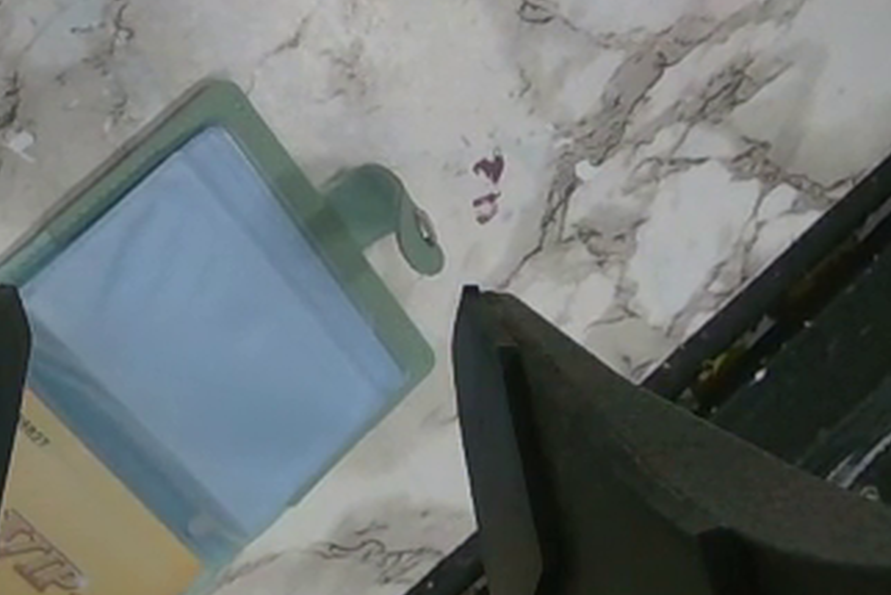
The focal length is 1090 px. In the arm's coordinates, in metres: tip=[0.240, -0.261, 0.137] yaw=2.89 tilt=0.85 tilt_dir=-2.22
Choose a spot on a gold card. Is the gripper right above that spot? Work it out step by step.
Gold card: at (89, 568)
Where the gripper would land: (52, 205)
Offset right in the picture ≈ 0.004 m
Offset up in the picture ≈ -0.090 m
Picture right, in the arm's axes = (cos(yaw), sin(yaw)) = (cos(2.89), sin(2.89)) = (-0.969, 0.249)
Picture up, in the arm's axes = (-sin(yaw), cos(yaw)) = (-0.249, -0.969)
Move = offset right × picture right + offset up × picture up = 0.004 × (-0.969, 0.249) + (-0.090) × (-0.249, -0.969) = (0.019, 0.088) m
Goal = tip + move = (0.240, -0.261) + (0.019, 0.088) = (0.259, -0.173) m
Length of the move = √(0.019² + 0.088²) = 0.090 m
Lined up (within 0.02 m)? 0.090 ≥ 0.02, so no
